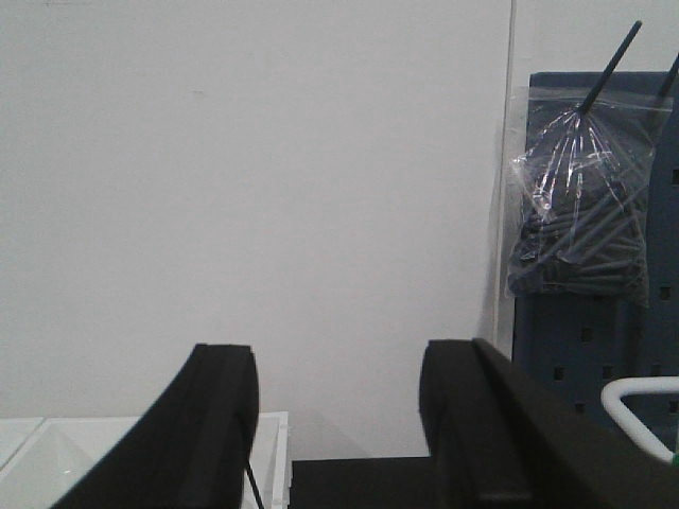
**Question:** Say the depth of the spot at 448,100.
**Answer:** 700 millimetres

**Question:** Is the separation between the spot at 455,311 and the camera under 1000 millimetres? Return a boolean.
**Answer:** true

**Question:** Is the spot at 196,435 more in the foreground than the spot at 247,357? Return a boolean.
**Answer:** true

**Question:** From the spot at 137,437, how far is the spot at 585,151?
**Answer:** 689 millimetres

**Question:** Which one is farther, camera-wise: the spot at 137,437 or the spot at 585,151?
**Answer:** the spot at 585,151

